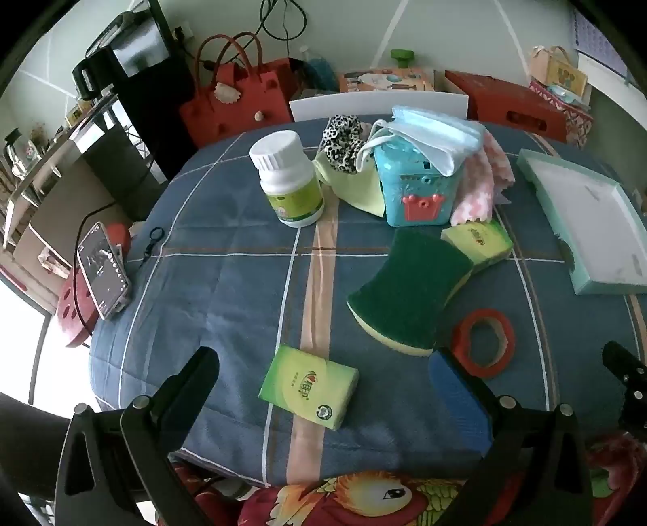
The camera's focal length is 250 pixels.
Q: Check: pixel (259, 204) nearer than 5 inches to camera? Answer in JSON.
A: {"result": false}
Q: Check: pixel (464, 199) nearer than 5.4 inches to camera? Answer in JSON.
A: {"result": false}
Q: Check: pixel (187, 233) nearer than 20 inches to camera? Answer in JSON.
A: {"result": true}
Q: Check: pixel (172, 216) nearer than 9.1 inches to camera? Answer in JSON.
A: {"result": false}
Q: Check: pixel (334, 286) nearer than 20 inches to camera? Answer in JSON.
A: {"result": true}
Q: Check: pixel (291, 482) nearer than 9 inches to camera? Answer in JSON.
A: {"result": true}
